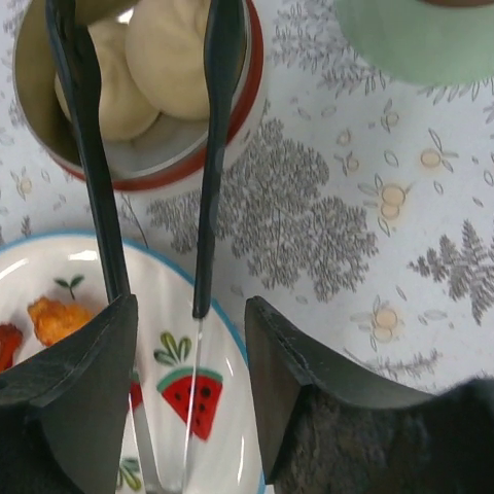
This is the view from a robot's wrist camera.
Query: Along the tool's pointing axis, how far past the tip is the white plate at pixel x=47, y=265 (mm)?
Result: 70 mm.
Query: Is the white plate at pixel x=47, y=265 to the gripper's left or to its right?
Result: Left.
